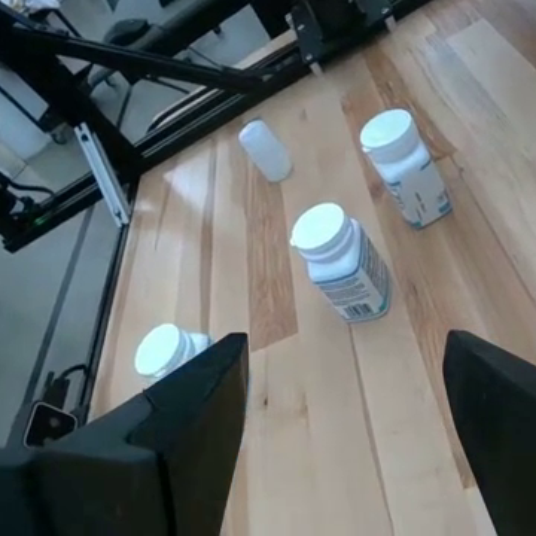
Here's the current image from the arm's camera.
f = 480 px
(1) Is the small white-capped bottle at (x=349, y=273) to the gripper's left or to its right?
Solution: right
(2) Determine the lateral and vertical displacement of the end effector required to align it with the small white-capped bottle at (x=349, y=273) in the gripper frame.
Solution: right 2.0 cm, down 5.7 cm
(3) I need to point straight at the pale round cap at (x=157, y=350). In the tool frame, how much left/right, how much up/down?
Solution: left 11.1 cm, down 11.1 cm
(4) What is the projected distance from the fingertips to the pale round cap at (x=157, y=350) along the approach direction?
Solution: 19.5 cm
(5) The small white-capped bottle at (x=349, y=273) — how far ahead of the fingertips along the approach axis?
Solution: 20.6 cm
